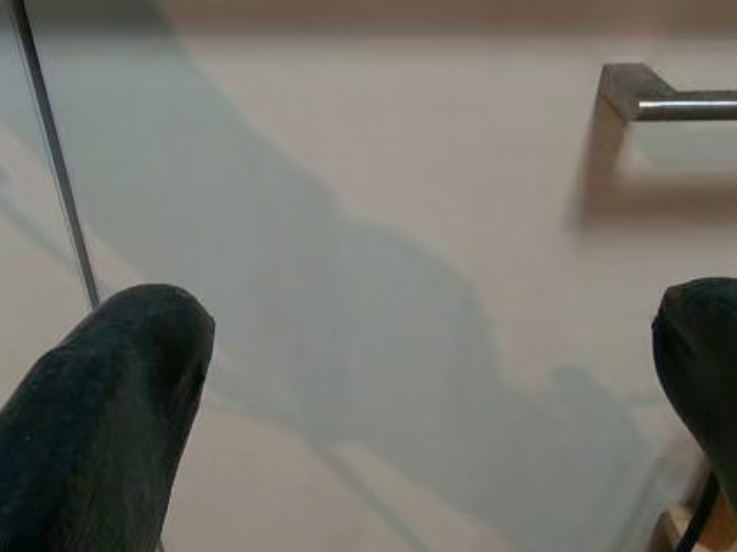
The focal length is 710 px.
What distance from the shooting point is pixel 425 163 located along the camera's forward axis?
254mm

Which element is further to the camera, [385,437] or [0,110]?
[385,437]

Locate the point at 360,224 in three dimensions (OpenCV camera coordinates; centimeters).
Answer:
(-0.3, -2.0, 26.9)

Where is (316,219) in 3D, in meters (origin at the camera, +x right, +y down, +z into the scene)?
(-0.020, -0.022, 0.266)

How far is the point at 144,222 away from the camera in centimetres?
26.2

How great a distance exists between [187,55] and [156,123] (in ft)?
0.092

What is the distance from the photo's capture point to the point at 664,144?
253 mm

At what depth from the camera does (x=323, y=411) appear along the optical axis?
12.99 inches

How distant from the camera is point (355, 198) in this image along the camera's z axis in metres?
0.261

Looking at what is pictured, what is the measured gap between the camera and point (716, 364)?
0.288ft

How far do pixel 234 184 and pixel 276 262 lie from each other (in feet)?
0.125

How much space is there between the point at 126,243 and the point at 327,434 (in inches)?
5.31

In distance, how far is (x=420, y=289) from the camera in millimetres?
290

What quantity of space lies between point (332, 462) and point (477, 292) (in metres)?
0.122

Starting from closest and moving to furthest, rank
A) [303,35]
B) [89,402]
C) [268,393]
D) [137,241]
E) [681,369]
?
1. [89,402]
2. [681,369]
3. [303,35]
4. [137,241]
5. [268,393]

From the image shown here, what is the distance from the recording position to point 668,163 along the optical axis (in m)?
0.259

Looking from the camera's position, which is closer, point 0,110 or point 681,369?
point 681,369
